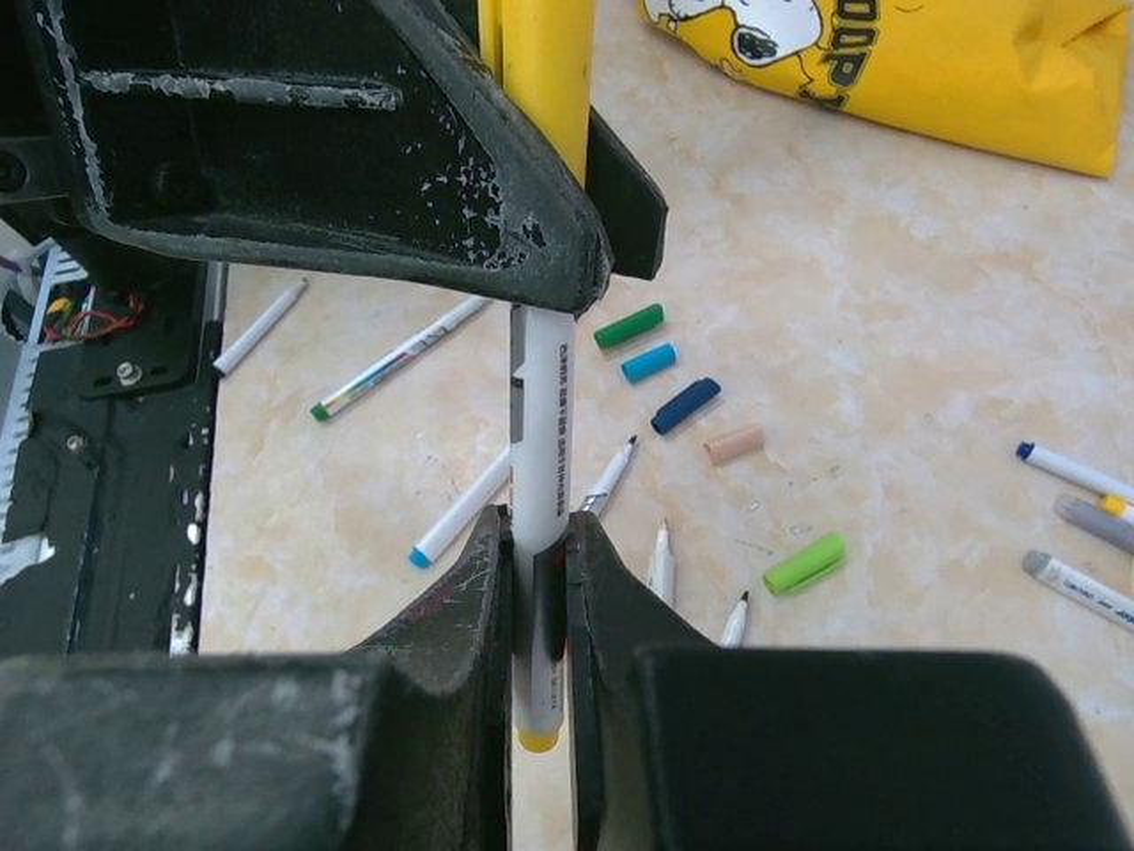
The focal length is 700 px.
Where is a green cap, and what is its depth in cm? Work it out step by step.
Location: (821, 559)
Edges: (768, 590), (844, 544)
Size in the image = √((844 − 768)² + (590 − 544)²) = 89 px
Actual size ≈ 4.3 cm
Depth = focal length × actual size / size in the image = 700 × 4.3 / 89 = 33.8 cm
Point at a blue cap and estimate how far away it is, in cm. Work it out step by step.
Location: (647, 364)
Edges: (624, 375), (674, 351)
Size in the image = √((674 − 624)² + (375 − 351)²) = 55 px
Actual size ≈ 3.1 cm
Depth = focal length × actual size / size in the image = 700 × 3.1 / 55 = 39.5 cm
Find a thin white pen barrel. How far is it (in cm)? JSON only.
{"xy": [541, 335], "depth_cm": 10.6}
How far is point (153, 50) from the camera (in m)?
0.102
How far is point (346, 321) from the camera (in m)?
0.437
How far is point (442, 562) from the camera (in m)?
0.358
